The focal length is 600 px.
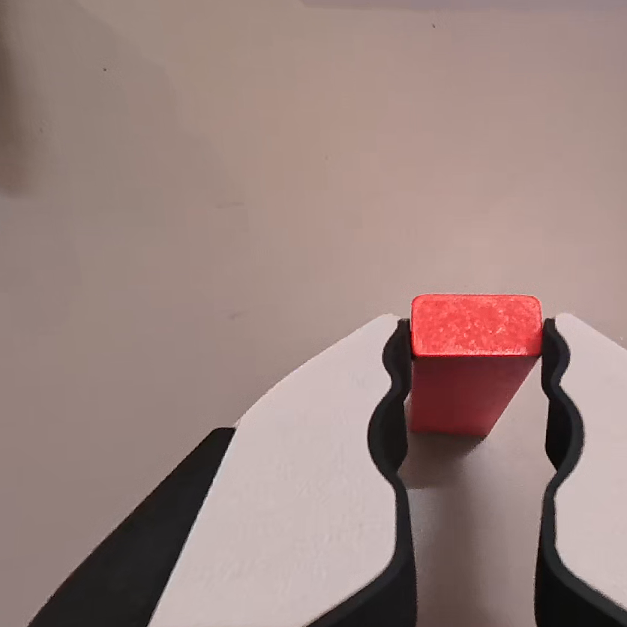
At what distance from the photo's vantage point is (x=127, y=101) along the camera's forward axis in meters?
0.274

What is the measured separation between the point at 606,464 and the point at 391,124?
0.207m

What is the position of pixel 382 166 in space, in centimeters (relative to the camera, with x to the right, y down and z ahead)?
(3.0, -5.9, 25.2)

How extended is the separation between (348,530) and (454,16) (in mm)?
263

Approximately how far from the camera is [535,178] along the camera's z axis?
0.242 meters

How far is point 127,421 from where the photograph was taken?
0.227 meters

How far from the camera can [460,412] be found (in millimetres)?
179

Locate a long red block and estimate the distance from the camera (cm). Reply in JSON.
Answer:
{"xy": [470, 358], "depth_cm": 12.9}

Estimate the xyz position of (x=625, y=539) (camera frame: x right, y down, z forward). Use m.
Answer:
(0.038, 0.028, 0.066)

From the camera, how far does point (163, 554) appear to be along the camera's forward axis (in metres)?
0.079

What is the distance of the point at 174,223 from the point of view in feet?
0.828

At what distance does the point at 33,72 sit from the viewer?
0.282 meters

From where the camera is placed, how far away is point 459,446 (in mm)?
208
